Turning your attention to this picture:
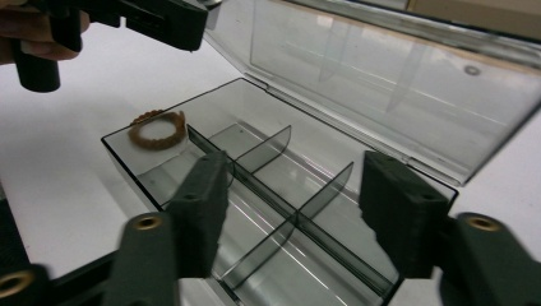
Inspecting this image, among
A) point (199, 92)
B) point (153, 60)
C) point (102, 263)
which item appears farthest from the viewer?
point (153, 60)

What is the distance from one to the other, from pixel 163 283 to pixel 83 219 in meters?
0.17

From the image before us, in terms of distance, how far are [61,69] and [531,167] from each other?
1.674 feet

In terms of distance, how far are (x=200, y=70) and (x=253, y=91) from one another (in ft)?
0.46

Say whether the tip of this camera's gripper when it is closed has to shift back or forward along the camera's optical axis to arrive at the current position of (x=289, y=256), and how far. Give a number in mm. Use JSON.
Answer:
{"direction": "forward", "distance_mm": 53}

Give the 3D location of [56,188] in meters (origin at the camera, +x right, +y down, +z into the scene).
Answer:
(-0.162, 0.027, 0.208)

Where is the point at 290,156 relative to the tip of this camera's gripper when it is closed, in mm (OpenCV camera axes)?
(8, -4, 118)

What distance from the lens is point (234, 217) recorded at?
18.6 centimetres

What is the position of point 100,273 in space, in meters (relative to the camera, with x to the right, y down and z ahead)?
(-0.039, 0.027, 0.062)

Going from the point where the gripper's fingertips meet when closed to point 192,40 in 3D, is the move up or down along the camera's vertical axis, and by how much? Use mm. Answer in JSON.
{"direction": "up", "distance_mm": 78}

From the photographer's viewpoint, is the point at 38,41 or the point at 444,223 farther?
the point at 38,41

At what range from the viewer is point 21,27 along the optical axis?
0.549ft

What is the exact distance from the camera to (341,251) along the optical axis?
0.17m

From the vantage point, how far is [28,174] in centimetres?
21.9

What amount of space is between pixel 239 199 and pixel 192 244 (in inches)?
4.93

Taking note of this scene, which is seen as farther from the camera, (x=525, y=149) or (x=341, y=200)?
(x=525, y=149)

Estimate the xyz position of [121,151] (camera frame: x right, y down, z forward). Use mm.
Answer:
(-116, -1, 217)

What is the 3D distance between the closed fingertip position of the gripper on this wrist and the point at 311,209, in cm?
7.5

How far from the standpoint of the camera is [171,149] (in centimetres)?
23.7

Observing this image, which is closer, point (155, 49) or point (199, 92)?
point (199, 92)

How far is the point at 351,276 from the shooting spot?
15.6 centimetres

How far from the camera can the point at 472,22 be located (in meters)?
1.17

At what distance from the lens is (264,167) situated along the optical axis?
0.726 feet

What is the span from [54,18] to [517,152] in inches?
14.10

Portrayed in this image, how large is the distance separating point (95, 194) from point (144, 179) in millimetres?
36

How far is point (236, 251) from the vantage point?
0.17 metres

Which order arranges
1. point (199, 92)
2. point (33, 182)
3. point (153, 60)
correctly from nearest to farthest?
point (33, 182)
point (199, 92)
point (153, 60)
